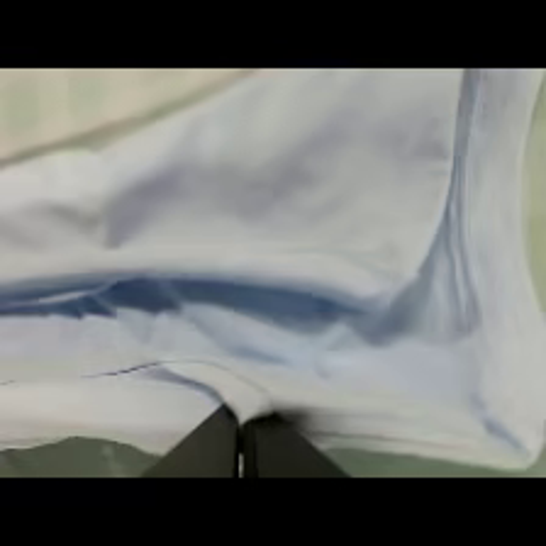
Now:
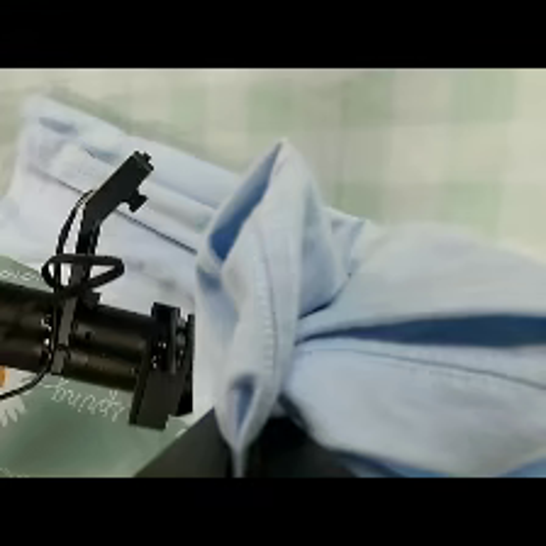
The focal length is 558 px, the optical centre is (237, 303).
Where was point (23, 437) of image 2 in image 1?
out of view
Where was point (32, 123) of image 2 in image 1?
out of view
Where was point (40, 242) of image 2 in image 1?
out of view
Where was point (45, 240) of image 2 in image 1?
out of view
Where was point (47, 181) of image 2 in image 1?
out of view
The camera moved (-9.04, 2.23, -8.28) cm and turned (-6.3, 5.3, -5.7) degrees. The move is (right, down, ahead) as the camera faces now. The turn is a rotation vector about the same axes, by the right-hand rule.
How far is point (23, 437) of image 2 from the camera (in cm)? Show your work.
In image 1: out of view, so can't triangulate
Estimated depth ~ 59.8 cm
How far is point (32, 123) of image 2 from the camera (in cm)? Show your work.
In image 1: out of view, so can't triangulate
Estimated depth ~ 58.4 cm
